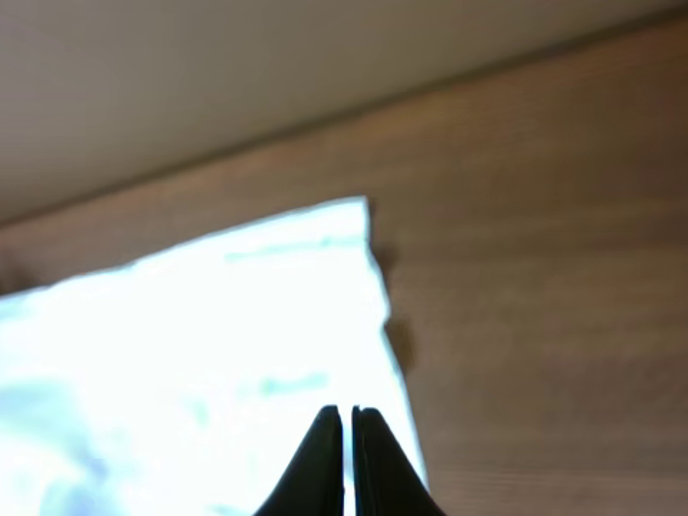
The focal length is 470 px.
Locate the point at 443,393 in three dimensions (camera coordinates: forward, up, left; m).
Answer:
(0.277, -0.081, -0.060)

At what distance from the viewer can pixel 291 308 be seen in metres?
0.327

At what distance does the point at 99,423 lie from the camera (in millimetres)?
372

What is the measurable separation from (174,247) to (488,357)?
255mm

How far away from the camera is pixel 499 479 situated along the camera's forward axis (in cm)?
25.7

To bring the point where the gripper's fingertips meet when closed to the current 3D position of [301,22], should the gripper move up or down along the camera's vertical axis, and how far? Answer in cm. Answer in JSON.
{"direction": "up", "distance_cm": 15.8}

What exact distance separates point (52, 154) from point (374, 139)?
0.786 ft

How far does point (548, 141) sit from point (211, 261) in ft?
0.828

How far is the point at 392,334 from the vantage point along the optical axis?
0.296 metres

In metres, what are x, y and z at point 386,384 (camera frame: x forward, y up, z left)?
(0.291, -0.080, -0.027)

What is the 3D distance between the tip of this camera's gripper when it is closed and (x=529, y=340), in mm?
199

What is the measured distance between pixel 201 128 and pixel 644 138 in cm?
28.6

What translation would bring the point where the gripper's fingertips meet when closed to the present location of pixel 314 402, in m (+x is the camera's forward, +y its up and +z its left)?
(0.212, -0.060, 0.022)

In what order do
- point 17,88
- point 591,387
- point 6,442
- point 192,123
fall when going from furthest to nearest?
point 6,442, point 192,123, point 17,88, point 591,387

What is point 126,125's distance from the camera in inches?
12.65

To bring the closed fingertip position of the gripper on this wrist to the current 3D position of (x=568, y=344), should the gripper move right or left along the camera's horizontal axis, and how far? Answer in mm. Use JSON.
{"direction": "right", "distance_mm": 123}

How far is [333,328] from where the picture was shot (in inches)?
12.29

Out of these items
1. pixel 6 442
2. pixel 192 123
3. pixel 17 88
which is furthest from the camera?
pixel 6 442

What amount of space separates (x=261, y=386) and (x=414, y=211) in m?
0.160

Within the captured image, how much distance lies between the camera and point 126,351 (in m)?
0.376

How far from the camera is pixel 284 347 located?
1.060 ft

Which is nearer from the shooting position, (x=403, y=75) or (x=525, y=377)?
(x=525, y=377)

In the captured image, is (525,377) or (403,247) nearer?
(525,377)

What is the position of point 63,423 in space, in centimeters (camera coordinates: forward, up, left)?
(38.7, -13.6, 23.1)

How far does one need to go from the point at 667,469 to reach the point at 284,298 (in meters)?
0.242

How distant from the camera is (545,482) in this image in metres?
0.248

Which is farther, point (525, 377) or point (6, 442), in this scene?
point (6, 442)
